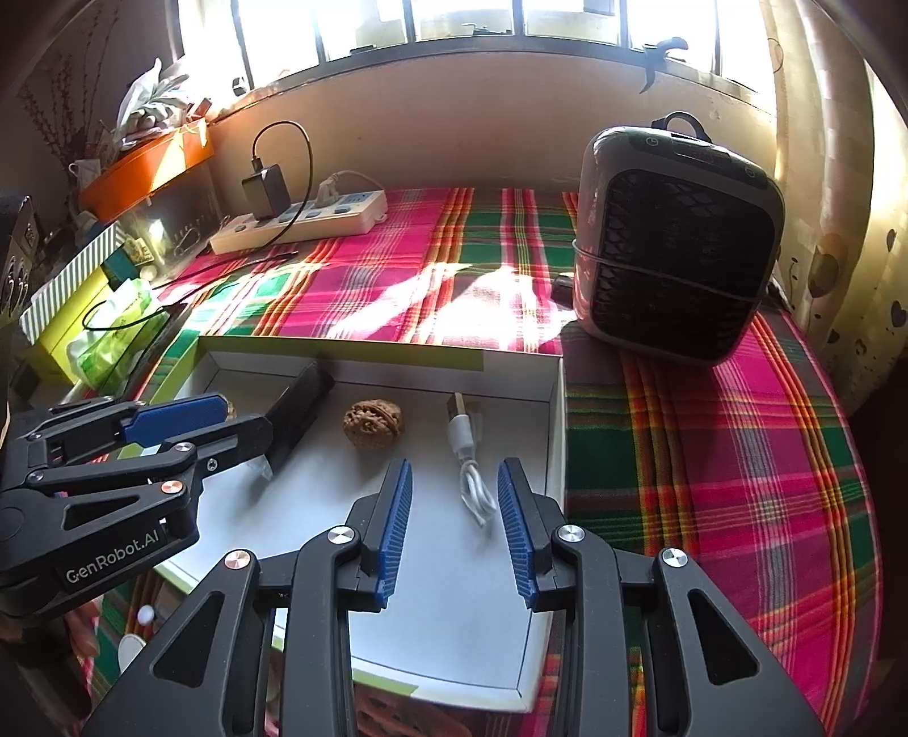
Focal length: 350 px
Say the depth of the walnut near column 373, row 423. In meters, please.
0.156
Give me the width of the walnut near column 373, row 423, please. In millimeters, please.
29
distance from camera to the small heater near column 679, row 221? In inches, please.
5.0
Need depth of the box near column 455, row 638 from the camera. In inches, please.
4.4
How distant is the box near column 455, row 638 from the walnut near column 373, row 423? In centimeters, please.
10.1
